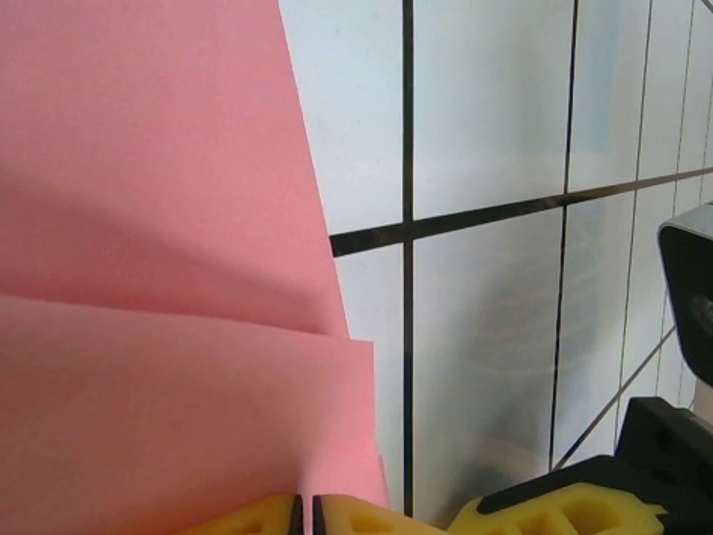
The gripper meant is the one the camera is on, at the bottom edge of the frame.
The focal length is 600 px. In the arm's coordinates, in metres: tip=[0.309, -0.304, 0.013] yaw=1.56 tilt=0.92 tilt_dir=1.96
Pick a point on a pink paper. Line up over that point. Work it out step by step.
Pink paper: at (82, 431)
Going straight down, the gripper lands at: (270, 504)
Gap right in the picture ≈ -0.034 m
Gap up in the picture ≈ 0.024 m
Picture right, in the arm's axes = (cos(yaw), sin(yaw)) = (cos(1.56), sin(1.56)) = (0.011, 1.000)
Picture up, in the arm's axes = (-sin(yaw), cos(yaw)) = (-1.000, 0.011)
Move = gap right × picture right + gap up × picture up = -0.034 × (0.011, 1.000) + 0.024 × (-1.000, 0.011) = (-0.024, -0.034) m
Goal = tip + move = (0.309, -0.304) + (-0.024, -0.034) = (0.285, -0.338) m
Length of the move = √((-0.024)² + (-0.034)²) = 0.042 m
Lined up to begin with (within 0.02 m)? 0.042 ≥ 0.02, so no
